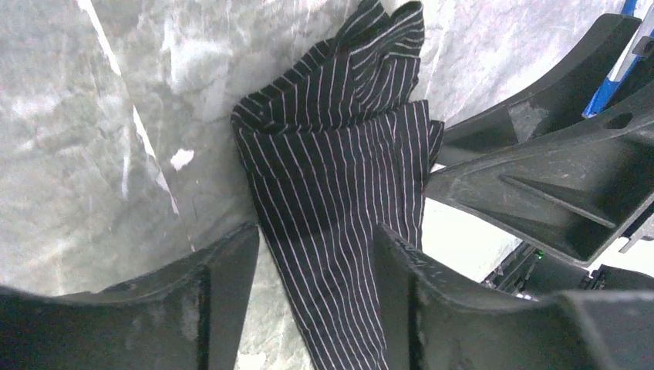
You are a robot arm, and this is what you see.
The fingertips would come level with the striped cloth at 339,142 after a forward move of 4 centimetres.
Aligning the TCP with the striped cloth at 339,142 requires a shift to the right.
